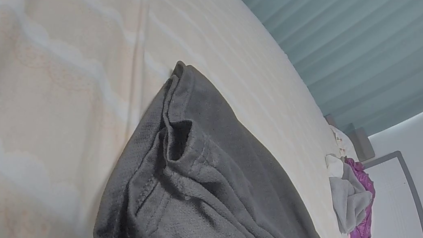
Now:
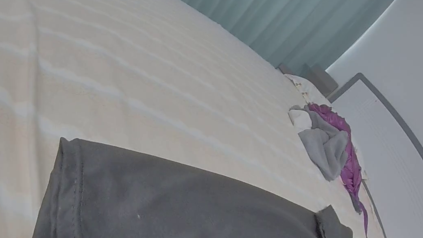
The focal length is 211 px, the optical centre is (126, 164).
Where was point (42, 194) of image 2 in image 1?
[138, 105]
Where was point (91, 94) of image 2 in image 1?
[184, 54]
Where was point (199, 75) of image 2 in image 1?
[265, 85]
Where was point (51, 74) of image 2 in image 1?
[155, 23]
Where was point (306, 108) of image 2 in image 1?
[342, 159]
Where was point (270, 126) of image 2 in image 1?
[309, 157]
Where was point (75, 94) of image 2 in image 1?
[172, 47]
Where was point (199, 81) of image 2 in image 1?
[264, 90]
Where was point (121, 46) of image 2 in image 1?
[209, 31]
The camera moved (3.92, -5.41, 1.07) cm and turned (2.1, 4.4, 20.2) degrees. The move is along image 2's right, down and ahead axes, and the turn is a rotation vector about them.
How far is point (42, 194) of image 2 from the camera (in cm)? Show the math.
Match in image 1: (138, 105)
Lens distortion: small
Without the rotation = (138, 105) rotated by (-2.1, -4.4, -20.2) degrees = (102, 115)
Shift in y = 115 - 194 = -79 px
Pixels from centre = 115 - 164 = -49 px
Depth = (focal length * move down - pixels from centre * move ahead) / shift = (211 * (-5.41) - (-49) * 1.07) / (-79) = (-1141.51 - (-52.43)) / (-79) = -1089.08 / (-79) = 13.8 cm
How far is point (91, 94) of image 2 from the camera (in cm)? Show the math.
Match in image 1: (184, 54)
Lens distortion: too large to triangulate
Estimated depth: about 20.8 cm
